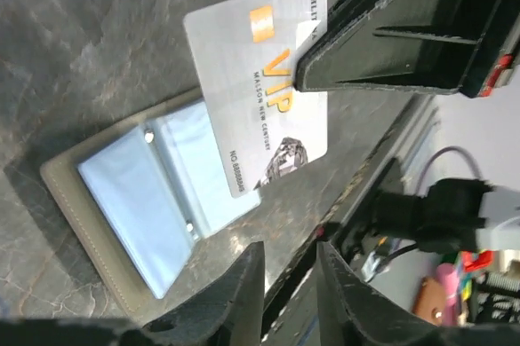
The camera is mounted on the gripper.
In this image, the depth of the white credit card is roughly 0.13 m.
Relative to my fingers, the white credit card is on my left.
